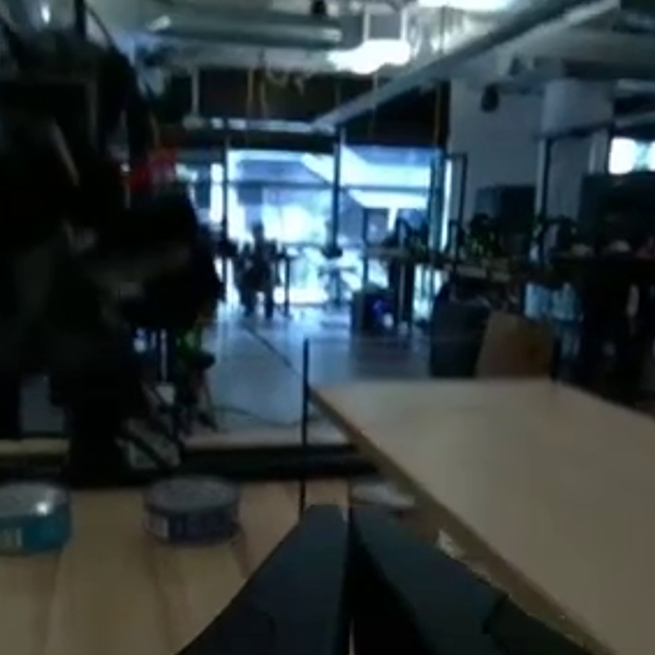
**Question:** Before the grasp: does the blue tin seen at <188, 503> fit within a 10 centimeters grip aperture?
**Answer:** yes

